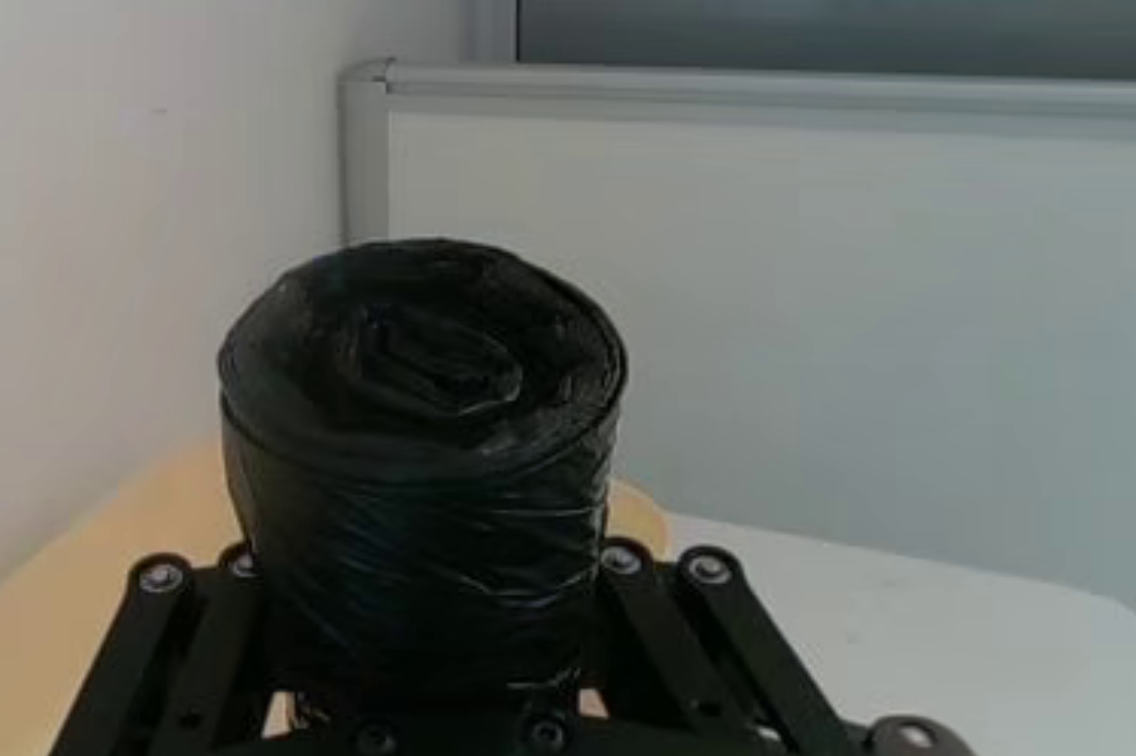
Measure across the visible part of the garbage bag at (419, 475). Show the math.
Physical span: about 4.6 cm
Edge pixels: (229, 475), (609, 475)
Span in the image = 609 - 229 = 380 px
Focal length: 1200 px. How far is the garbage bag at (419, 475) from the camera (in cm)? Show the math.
Depth = focal length * physical span / span in the image = 1200 * 4.6 / 380 = 14.5 cm
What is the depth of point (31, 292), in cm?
57.3
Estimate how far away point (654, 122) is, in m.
0.782
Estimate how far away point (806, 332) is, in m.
0.791
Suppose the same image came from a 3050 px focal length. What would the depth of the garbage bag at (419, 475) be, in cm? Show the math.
Depth = focal length * physical span / span in the image = 3050 * 4.6 / 380 = 36.9 cm
